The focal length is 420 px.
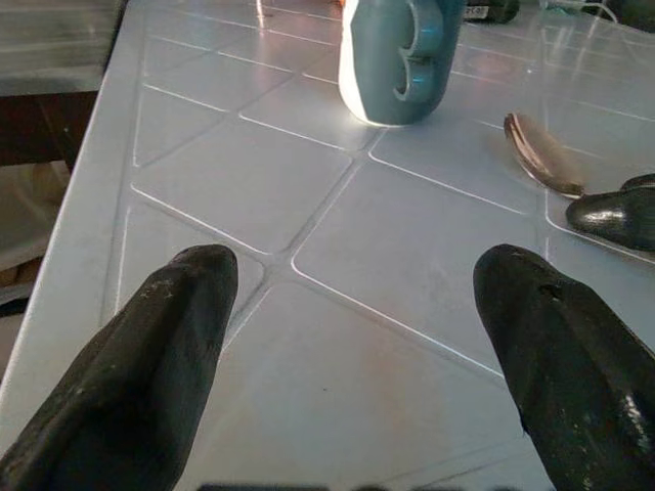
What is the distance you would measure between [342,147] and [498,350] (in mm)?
194

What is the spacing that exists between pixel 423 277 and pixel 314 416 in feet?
0.252

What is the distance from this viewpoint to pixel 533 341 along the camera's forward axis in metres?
0.076

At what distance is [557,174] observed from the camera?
0.760ft

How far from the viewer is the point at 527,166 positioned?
0.788 ft

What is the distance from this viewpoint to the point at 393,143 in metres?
0.270

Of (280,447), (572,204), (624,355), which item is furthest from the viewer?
(572,204)

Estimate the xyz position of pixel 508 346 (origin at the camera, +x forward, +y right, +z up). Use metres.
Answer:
(0.086, 0.037, -0.021)

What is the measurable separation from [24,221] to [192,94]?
2.460 feet

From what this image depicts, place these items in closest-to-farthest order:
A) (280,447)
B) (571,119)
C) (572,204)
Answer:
1. (280,447)
2. (572,204)
3. (571,119)

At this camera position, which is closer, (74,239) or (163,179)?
(74,239)

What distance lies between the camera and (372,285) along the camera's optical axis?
16.8 cm

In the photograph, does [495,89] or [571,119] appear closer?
[571,119]

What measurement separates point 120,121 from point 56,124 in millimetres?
159

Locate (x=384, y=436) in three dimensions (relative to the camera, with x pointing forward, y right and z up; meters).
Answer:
(0.120, 0.015, -0.055)

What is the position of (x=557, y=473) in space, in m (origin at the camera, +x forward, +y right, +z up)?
(0.069, 0.037, -0.038)

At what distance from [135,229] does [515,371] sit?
16.7cm

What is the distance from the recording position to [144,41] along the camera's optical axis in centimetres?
42.9

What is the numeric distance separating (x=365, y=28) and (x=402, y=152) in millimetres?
76

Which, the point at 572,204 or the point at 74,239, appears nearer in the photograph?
the point at 74,239

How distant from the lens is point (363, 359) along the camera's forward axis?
0.461 feet

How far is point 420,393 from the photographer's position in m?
0.132

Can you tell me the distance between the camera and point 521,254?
93 mm
